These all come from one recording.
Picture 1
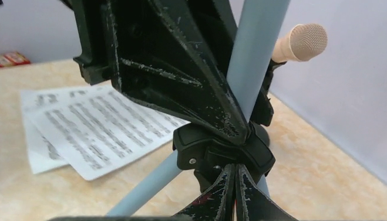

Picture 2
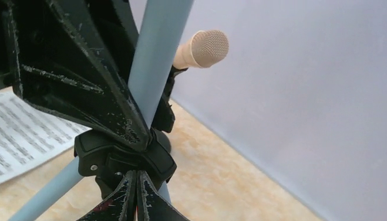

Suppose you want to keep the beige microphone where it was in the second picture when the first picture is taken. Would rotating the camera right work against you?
No
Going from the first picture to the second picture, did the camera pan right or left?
Right
